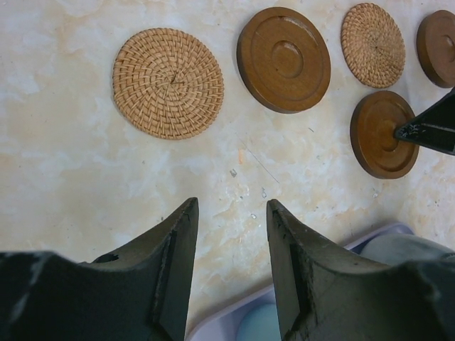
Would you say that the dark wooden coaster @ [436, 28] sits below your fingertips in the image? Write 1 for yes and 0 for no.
0
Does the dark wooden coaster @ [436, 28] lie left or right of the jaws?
right
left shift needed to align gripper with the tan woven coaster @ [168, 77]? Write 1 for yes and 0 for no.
1
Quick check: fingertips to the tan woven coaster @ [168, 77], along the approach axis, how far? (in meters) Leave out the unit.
0.135
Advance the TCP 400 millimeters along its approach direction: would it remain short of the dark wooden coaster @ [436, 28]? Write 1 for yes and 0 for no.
0
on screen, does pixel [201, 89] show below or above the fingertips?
above
